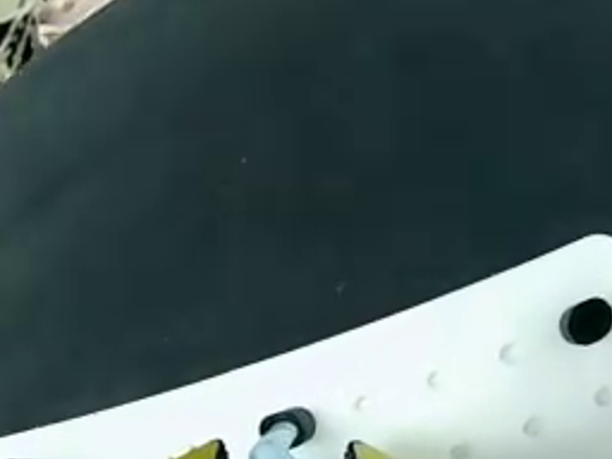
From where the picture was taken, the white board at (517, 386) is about 4.5 in away.
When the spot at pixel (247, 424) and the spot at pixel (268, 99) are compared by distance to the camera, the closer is the spot at pixel (247, 424).
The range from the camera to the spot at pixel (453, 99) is 5.7 in.
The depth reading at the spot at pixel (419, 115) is 5.8 in.
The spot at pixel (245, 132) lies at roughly 6.5 in from the camera.
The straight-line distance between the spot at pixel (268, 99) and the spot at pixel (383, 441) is 4.4 in.
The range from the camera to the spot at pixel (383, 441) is 4.8 in.
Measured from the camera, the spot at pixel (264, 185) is 6.2 in away.
